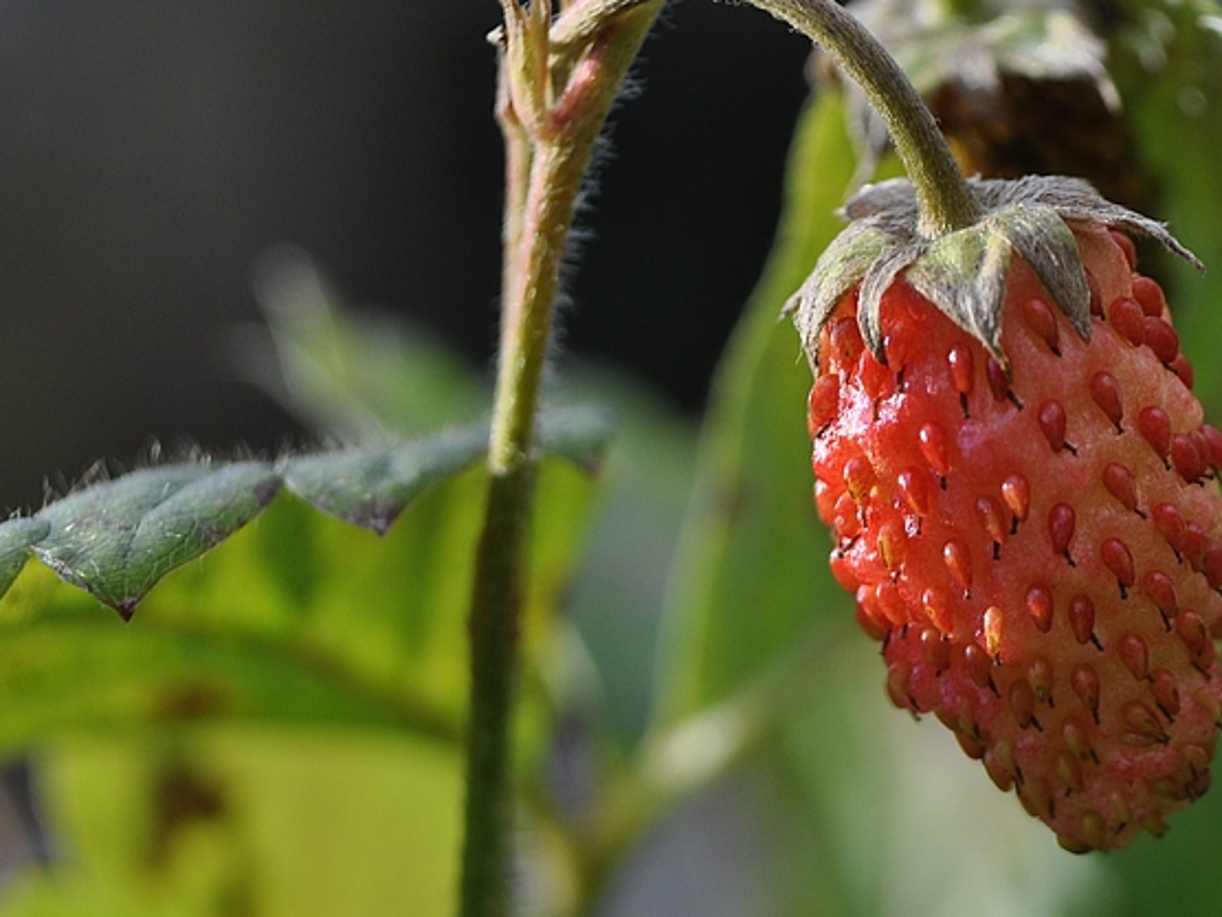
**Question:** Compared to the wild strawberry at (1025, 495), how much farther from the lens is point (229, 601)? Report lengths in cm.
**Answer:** ~2.1 centimeters

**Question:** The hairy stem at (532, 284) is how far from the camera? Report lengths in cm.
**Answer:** ~7.1 centimeters

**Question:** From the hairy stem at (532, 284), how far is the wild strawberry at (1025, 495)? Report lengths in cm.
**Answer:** ~1.4 centimeters

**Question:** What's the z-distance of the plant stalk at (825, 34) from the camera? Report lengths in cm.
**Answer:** ~6.8 centimeters

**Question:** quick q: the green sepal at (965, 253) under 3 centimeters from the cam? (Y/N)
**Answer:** N

